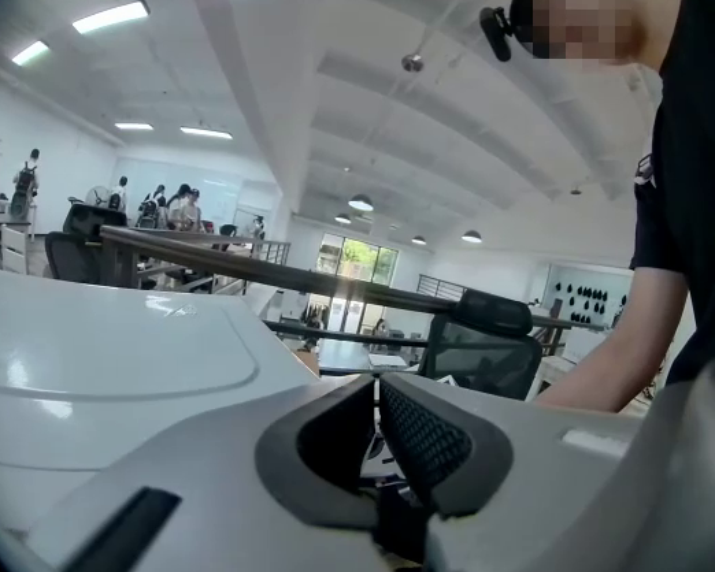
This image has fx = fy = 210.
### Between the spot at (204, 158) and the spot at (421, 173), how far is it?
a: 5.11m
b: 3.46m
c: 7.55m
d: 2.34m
a

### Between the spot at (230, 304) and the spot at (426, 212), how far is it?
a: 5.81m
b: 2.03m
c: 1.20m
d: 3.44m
a

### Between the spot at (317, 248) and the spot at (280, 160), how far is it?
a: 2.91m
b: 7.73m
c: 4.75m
a

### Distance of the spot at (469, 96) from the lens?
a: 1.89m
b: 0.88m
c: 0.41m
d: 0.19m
a

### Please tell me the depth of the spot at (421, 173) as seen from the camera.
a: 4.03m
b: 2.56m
a

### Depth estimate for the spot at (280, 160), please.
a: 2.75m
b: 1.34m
a

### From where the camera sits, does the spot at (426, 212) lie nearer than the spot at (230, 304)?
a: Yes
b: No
b

